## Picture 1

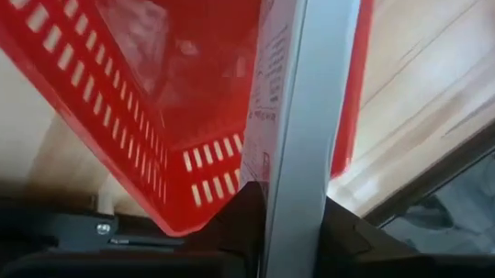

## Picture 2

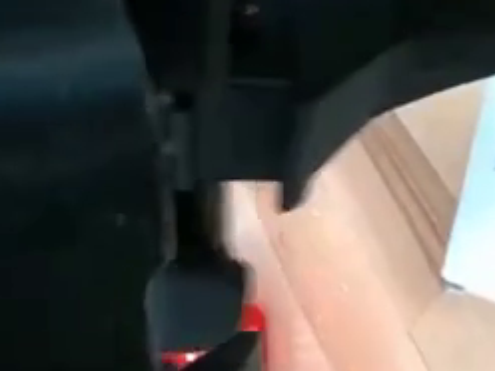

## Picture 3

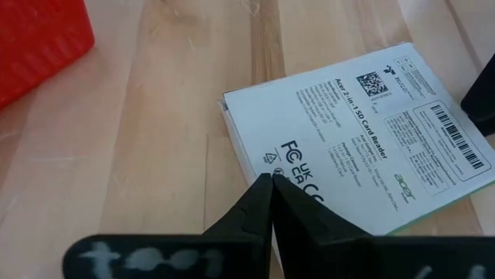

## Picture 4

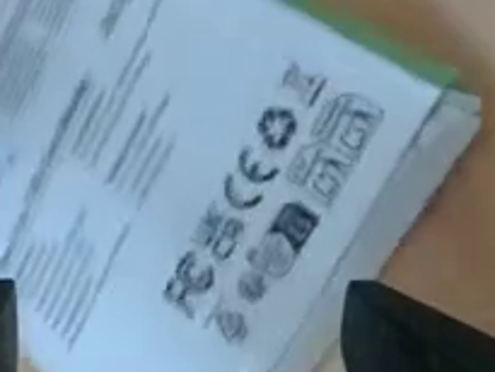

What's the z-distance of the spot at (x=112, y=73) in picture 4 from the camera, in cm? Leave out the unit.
15.9
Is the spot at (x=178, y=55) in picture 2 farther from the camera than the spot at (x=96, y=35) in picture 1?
No.
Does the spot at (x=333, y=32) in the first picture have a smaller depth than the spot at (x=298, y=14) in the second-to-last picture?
Yes.
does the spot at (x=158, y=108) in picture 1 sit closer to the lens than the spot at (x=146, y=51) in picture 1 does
No.
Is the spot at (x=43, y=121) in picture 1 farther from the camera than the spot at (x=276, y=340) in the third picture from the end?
No.
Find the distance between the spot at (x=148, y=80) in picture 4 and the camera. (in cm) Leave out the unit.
15.5
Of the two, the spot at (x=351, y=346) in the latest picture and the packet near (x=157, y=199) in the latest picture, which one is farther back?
packet near (x=157, y=199) in the latest picture
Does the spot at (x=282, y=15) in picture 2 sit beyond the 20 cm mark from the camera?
No.
